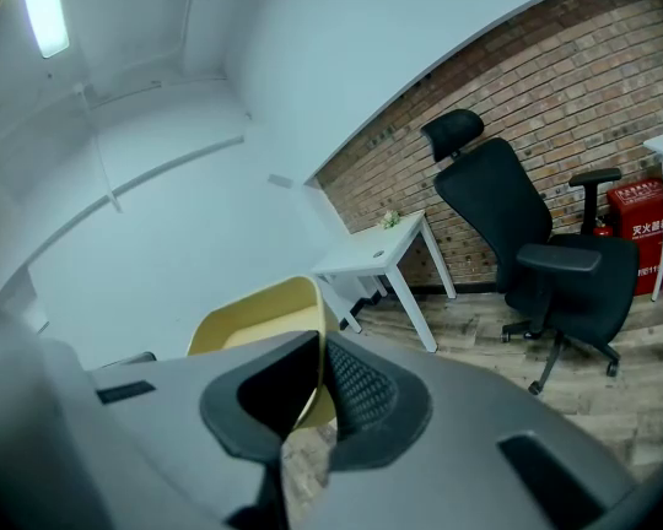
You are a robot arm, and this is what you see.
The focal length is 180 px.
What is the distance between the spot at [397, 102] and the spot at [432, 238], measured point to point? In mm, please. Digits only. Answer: 908
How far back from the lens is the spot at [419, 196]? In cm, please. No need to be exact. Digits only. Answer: 112
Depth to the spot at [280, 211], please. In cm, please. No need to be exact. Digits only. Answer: 162
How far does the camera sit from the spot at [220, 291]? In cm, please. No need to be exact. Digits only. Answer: 131
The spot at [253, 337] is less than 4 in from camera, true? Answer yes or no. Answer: No
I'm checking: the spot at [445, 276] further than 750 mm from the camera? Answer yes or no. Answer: Yes
